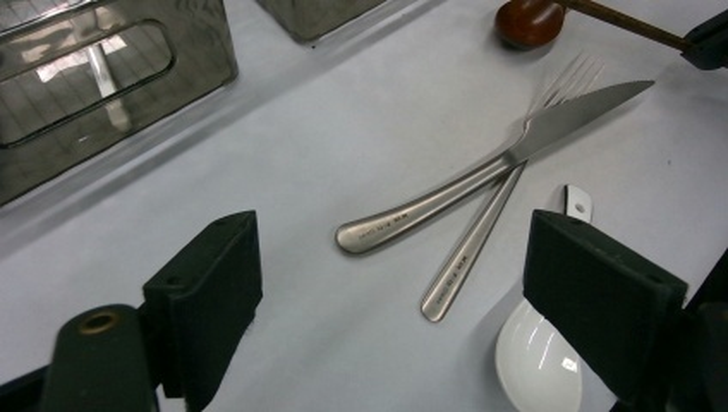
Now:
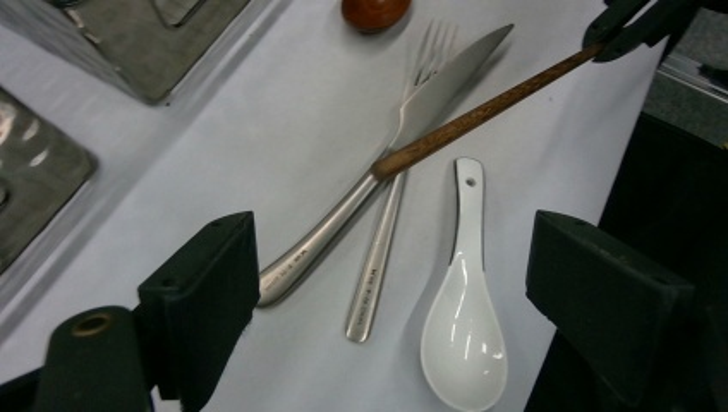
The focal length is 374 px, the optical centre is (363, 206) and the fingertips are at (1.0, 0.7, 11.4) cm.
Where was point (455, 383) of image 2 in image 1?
[527, 391]
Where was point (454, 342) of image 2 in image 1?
[530, 349]
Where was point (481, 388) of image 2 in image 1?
[554, 401]
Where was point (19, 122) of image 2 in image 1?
[210, 4]
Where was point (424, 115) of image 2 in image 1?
[547, 135]
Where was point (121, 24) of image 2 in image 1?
out of view
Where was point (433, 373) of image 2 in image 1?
[506, 374]
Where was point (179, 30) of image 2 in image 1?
out of view
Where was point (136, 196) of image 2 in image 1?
[261, 114]
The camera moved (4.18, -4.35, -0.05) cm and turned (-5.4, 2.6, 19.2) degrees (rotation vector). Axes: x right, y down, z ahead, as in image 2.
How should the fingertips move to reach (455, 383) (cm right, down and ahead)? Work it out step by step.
In image 1: (527, 391)
Lens distortion: small
Without the rotation = (527, 391) rotated by (5.4, -2.6, -19.2) degrees = (545, 289)
Shift in y = 289 - 383 = -94 px
Pixels from centre = 289 - 206 = 83 px
Depth = (focal length * move down - pixels from centre * move ahead) / shift = (374 * (-4.35) - 83 * (-0.05)) / (-94) = (-1626.9 - (-4.15)) / (-94) = -1622.75 / (-94) = 17.3 cm
Right of the camera = (x - centre x) * depth / focal length = (455 - 363) * 17.3 / 374 = 4.3 cm
Down from the camera = (y - centre y) * depth / focal length = (383 - 206) * 17.3 / 374 = 8.2 cm
From the fingertips = (right, down, depth) - fingertips = (4.3, 8.2, 17.3) - (1.0, 0.7, 11.4) = (3.3, 7.5, 5.9) cm
Between the fingers? no
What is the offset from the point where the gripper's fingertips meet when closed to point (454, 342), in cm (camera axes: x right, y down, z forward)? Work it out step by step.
In image 1: (530, 349)
Lens distortion: small
Without the rotation = (530, 349) rotated by (5.4, -2.6, -19.2) degrees = (537, 251)
Shift in y = 251 - 342 = -91 px
Pixels from centre = 251 - 206 = 45 px
Depth = (focal length * move down - pixels from centre * move ahead) / shift = (374 * (-4.35) - 45 * (-0.05)) / (-91) = (-1626.9 - (-2.25)) / (-91) = -1624.65 / (-91) = 17.9 cm
Right of the camera = (x - centre x) * depth / focal length = (454 - 363) * 17.9 / 374 = 4.4 cm
Down from the camera = (y - centre y) * depth / focal length = (342 - 206) * 17.9 / 374 = 6.5 cm
From the fingertips = (right, down, depth) - fingertips = (4.4, 6.5, 17.9) - (1.0, 0.7, 11.4) = (3.4, 5.8, 6.5) cm
Between the fingers? no
